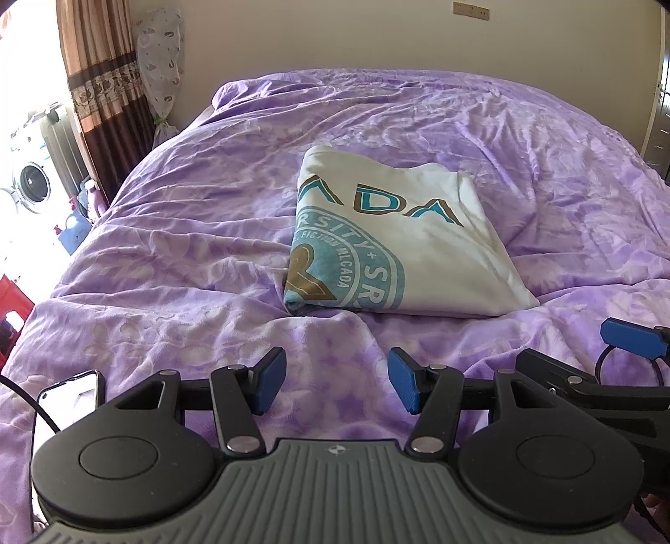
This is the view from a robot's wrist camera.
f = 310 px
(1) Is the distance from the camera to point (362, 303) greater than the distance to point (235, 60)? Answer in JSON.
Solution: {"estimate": false}
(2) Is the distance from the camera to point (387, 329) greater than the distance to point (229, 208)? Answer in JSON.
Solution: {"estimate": false}
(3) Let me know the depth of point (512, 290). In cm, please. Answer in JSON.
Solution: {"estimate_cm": 27.7}
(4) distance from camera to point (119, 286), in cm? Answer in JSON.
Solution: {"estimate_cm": 27.5}
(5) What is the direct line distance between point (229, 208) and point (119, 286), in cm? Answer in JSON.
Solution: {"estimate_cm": 19.5}
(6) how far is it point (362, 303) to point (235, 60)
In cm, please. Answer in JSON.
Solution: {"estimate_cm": 202.0}
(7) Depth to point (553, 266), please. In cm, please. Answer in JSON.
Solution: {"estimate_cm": 31.5}
